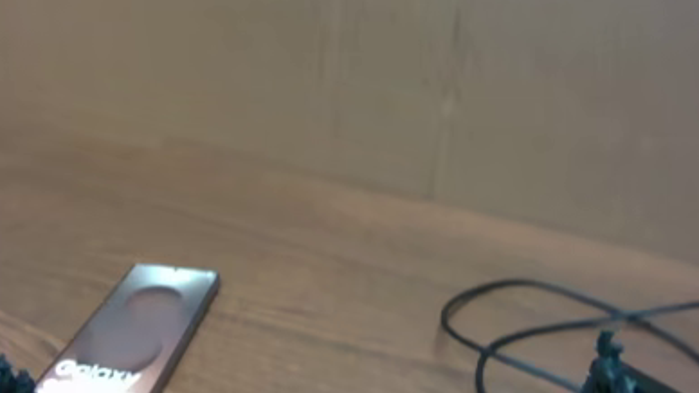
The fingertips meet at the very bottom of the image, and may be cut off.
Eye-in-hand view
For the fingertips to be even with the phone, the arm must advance 8 inches.
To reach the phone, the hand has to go left.
